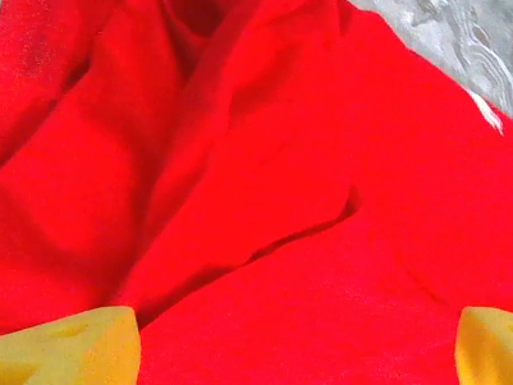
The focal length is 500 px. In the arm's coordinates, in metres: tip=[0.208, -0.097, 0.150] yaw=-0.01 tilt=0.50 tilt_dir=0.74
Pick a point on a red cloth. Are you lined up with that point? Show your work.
Red cloth: at (184, 137)
Spot straight below the gripper: (190, 205)
Error right in the picture ≈ -0.001 m
Error up in the picture ≈ 0.027 m
Picture right, in the arm's axes = (cos(yaw), sin(yaw)) = (cos(-0.01), sin(-0.01)) = (1.000, -0.010)
Picture up, in the arm's axes = (-sin(yaw), cos(yaw)) = (0.010, 1.000)
Move = error right * picture right + error up * picture up = -0.001 * (1.000, -0.010) + 0.027 * (0.010, 1.000) = (-0.001, 0.027) m
Target = tip + move = (0.208, -0.097) + (-0.001, 0.027) = (0.207, -0.070) m
Length of the move = sqrt((-0.001)^2 + 0.027^2) = 0.027 m
Lined up (within 0.02 m)? 0.027 >= 0.02, so no
